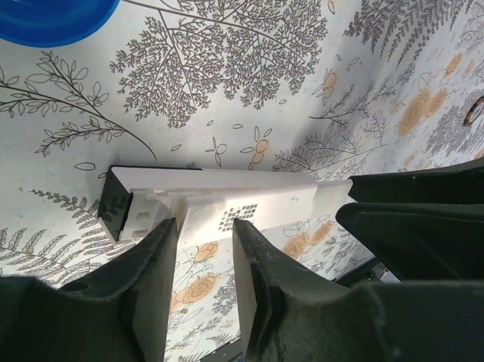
the blue blob at pixel (x=34, y=23) distance from fingertips: 3.9 in.
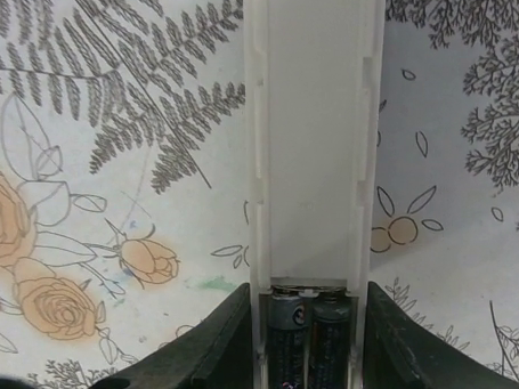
the battery at pixel (x=331, y=306) distance from fingertips: 0.9 in.
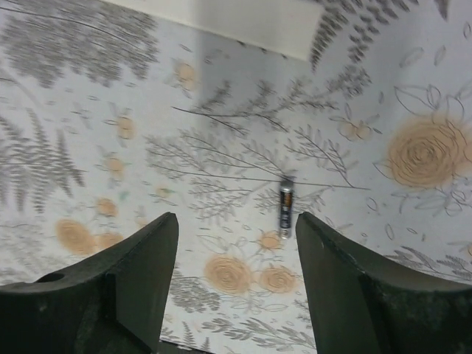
the battery at pixel (x=286, y=188) distance from fingertips: 3.1 in.
